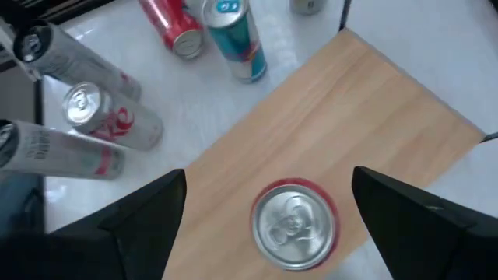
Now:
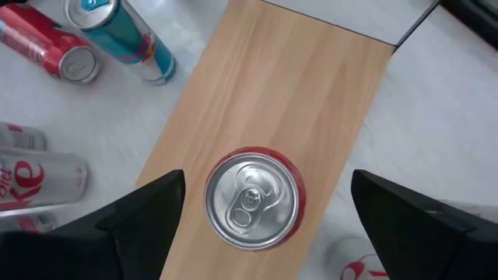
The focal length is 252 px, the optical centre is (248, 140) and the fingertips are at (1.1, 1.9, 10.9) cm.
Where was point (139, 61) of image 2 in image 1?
[238, 61]
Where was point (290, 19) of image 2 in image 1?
[386, 73]
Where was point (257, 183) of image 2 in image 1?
[302, 214]
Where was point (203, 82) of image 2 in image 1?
[283, 100]
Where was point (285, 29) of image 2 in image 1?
[377, 80]
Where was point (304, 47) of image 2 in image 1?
[389, 103]
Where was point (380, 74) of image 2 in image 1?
[458, 156]
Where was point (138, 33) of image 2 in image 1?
[247, 39]
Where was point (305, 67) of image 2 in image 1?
[382, 122]
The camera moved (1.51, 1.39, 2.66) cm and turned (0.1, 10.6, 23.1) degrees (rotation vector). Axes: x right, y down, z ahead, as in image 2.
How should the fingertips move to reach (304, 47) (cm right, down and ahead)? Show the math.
In image 1: (389, 103)
Lens distortion: small
Without the rotation = (389, 103) rotated by (-0.1, -10.6, -23.1) degrees = (311, 66)
Shift in y = 66 − 47 = 19 px
Pixels from centre = 66 − 140 = -74 px
Depth = (focal length × move down − pixels from centre × move ahead) / shift = (252 × 1.39 − (-74) × 2.66) / 19 = (350.28 − (-196.84)) / 19 = 547.12 / 19 = 28.8 cm
Right of the camera = (x − centre x) × depth / focal length = (304 − 248) × 28.8 / 252 = 6.4 cm
Down from the camera = (y − centre y) × depth / focal length = (47 − 140) × 28.8 / 252 = -10.6 cm
Offset = (right, down, depth) − fingertips = (6.4, -10.6, 28.8) − (1.1, 1.9, 10.9) = (5.3, -12.5, 17.9) cm
If I closed now, would that point be between the fingertips? no
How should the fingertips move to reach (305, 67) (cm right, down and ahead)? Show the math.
In image 1: (382, 122)
Lens distortion: small
Without the rotation = (382, 122) rotated by (-0.1, -10.6, -23.1) degrees = (312, 85)
Shift in y = 85 − 67 = 18 px
Pixels from centre = 85 − 140 = -55 px
Depth = (focal length × move down − pixels from centre × move ahead) / shift = (252 × 1.39 − (-55) × 2.66) / 18 = (350.28 − (-146.3)) / 18 = 496.58 / 18 = 27.6 cm
Right of the camera = (x − centre x) × depth / focal length = (305 − 248) × 27.6 / 252 = 6.2 cm
Down from the camera = (y − centre y) × depth / focal length = (67 − 140) × 27.6 / 252 = -8.0 cm
Offset = (right, down, depth) − fingertips = (6.2, -8.0, 27.6) − (1.1, 1.9, 10.9) = (5.1, -9.9, 16.7) cm
If I closed now, would that point be between the fingertips? no
